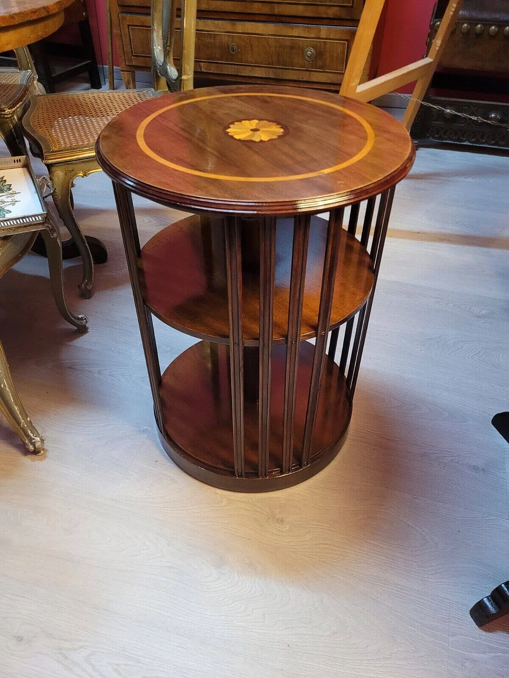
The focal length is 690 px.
What's the spatial distance between the circular table top at pixel column 254, row 150 and the dark wood slat at pixel column 235, row 336, in meters?
About 0.31m apart.
Length of the straight line joining the spot at pixel column 387, row 488 and the revolving bookcase at pixel column 256, row 268, in meters?
About 0.53m apart.
distance from camera to the circular table top at pixel column 254, row 150, in meters?
The circular table top at pixel column 254, row 150 sits about 1.13m away.
What's the depth to the dark wood slat at pixel column 235, row 336, in meters?
Depth: 1.14m.
Can you tell if the spot at pixel column 170, row 195 is closer to the camera than the spot at pixel column 203, row 442?
Yes.
